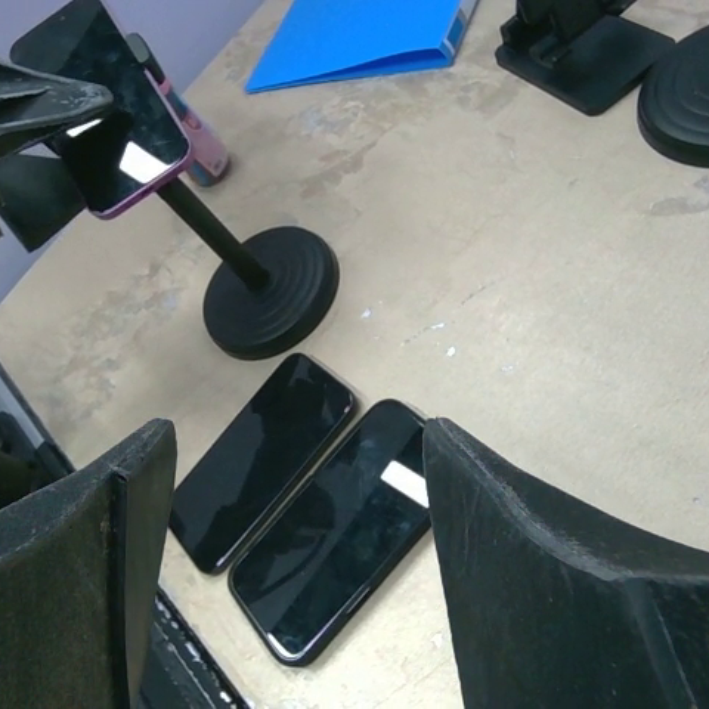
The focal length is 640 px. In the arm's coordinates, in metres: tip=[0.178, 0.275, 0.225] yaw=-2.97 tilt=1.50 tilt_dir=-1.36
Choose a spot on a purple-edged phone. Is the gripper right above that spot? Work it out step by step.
Purple-edged phone: at (126, 151)
Going straight down, the gripper lands at: (518, 617)
Error right in the image ~ -0.137 m
Error up in the image ~ 0.237 m
Image right, in the arm's axes = (cos(yaw), sin(yaw)) = (cos(-2.97), sin(-2.97)) = (-0.985, -0.171)
Image up, in the arm's axes = (-sin(yaw), cos(yaw)) = (0.171, -0.985)
Move = error right * image right + error up * image up = -0.137 * (-0.985, -0.171) + 0.237 * (0.171, -0.985) = (0.175, -0.210) m
Goal = tip + move = (0.178, 0.275) + (0.175, -0.210) = (0.353, 0.065) m
Length of the move = sqrt(0.175**2 + (-0.210)**2) = 0.273 m
Lined up (within 0.02 m)? 0.273 >= 0.02, so no
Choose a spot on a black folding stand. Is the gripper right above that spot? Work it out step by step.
Black folding stand: at (582, 52)
Going straight down, the gripper lands at: (518, 617)
Error right in the image ~ 0.119 m
Error up in the image ~ 0.362 m
Image right, in the arm's axes = (cos(yaw), sin(yaw)) = (cos(-2.97), sin(-2.97)) = (-0.985, -0.171)
Image up, in the arm's axes = (-sin(yaw), cos(yaw)) = (0.171, -0.985)
Move = error right * image right + error up * image up = 0.119 * (-0.985, -0.171) + 0.362 * (0.171, -0.985) = (-0.055, -0.377) m
Goal = tip + move = (0.178, 0.275) + (-0.055, -0.377) = (0.123, -0.102) m
Length of the move = sqrt((-0.055)**2 + (-0.377)**2) = 0.381 m
Lined up (within 0.02 m)? 0.381 >= 0.02, so no
